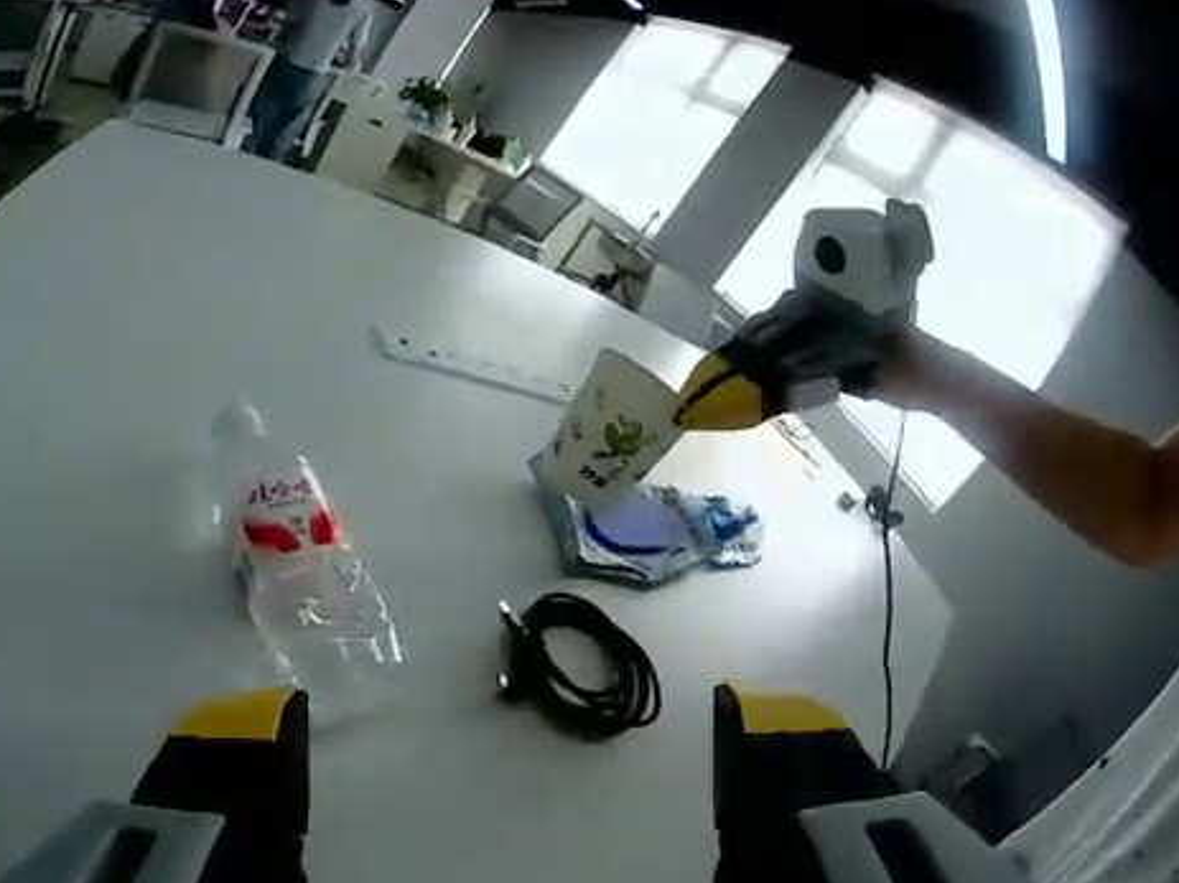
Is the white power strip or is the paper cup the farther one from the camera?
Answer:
the white power strip
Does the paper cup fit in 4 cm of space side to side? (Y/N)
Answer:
N
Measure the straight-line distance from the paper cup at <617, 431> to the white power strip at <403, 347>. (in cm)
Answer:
30.6 cm
